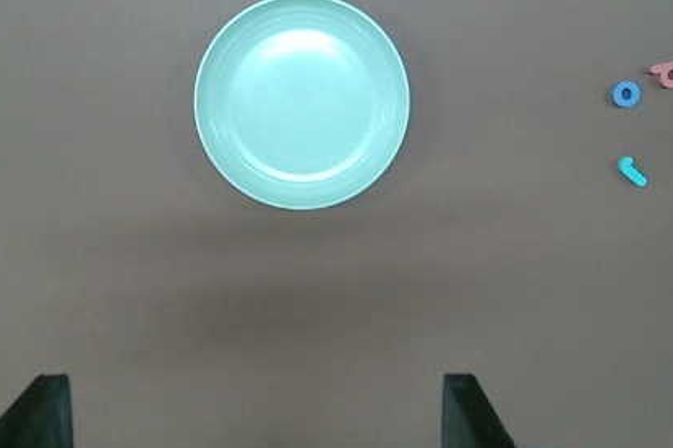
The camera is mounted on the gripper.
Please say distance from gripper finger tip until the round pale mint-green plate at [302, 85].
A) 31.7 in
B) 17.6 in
B)
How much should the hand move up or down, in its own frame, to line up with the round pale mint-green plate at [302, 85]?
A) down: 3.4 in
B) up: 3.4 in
B)
